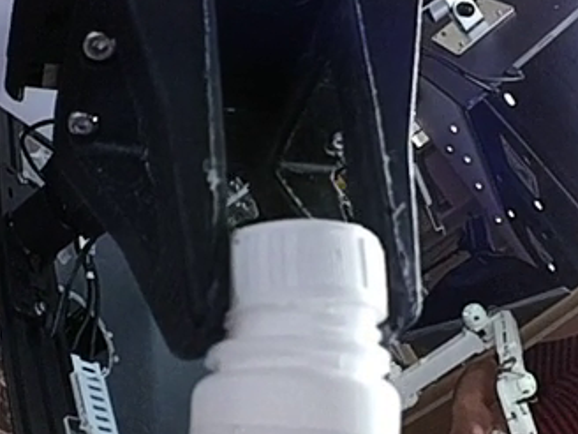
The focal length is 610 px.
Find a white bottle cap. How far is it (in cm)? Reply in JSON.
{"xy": [298, 260], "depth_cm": 8.8}
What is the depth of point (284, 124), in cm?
15.1
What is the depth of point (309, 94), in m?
0.14
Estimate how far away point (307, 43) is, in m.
0.14
